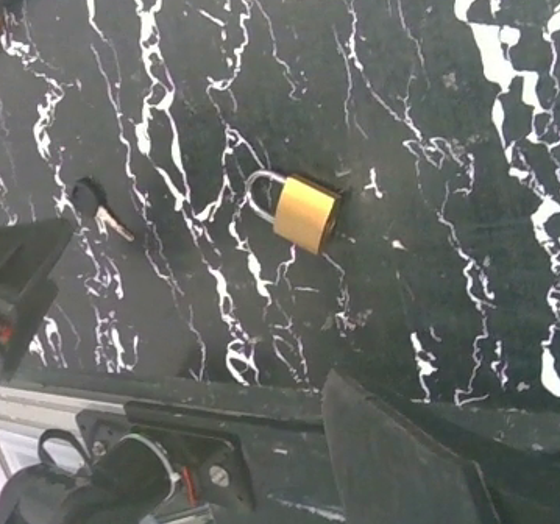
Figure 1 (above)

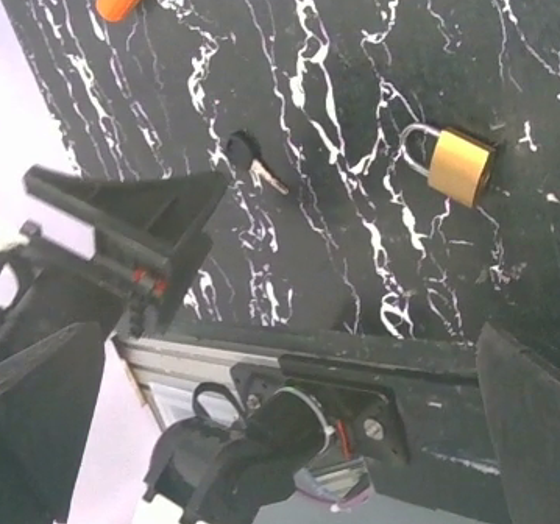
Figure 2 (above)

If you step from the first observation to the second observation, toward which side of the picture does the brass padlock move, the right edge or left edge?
right edge
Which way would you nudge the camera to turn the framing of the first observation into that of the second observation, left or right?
left
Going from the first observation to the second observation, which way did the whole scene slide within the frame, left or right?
right
